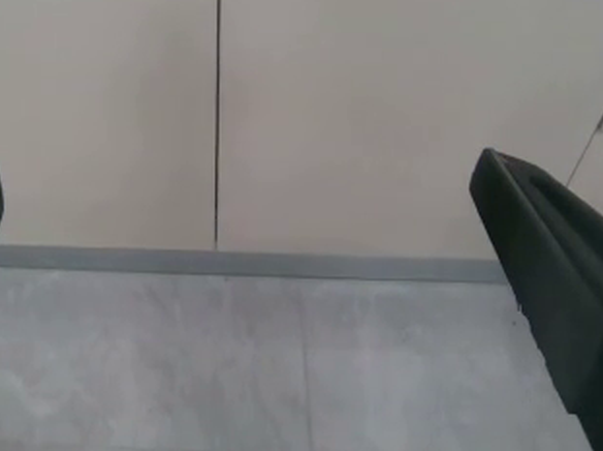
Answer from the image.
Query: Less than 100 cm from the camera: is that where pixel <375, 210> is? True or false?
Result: True
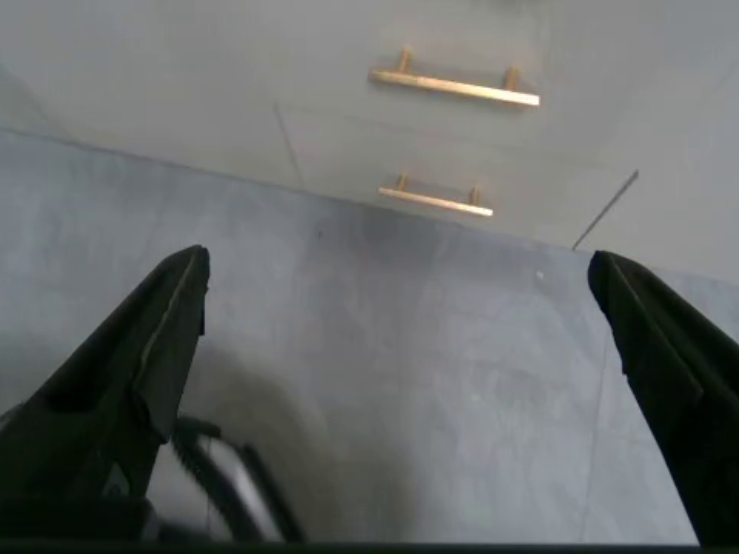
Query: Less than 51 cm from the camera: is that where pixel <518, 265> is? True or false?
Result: False
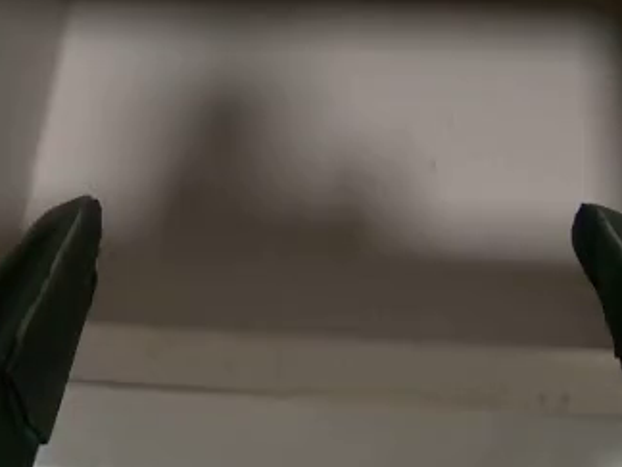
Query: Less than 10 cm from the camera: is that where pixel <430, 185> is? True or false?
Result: False
